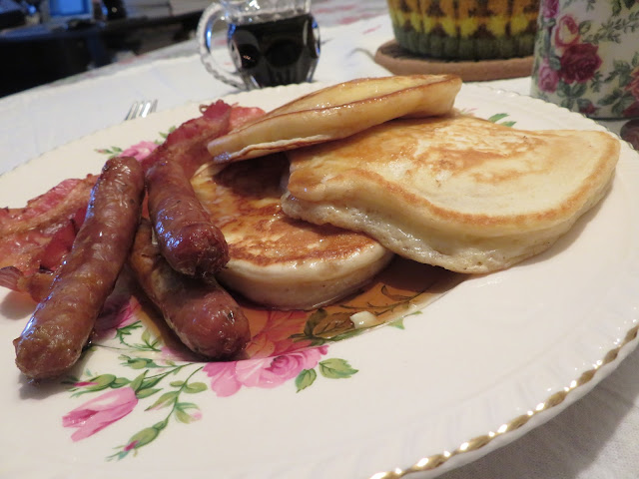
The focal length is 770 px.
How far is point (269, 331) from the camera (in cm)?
27.7
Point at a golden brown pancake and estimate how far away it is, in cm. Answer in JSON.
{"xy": [453, 187], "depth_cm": 26.5}
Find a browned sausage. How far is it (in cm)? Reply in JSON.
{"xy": [85, 273], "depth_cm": 25.1}
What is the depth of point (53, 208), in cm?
31.8
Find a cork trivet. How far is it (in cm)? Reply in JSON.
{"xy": [456, 68], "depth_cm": 47.2}
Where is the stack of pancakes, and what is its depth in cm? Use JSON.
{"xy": [390, 189], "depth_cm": 26.3}
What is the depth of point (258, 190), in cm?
31.9
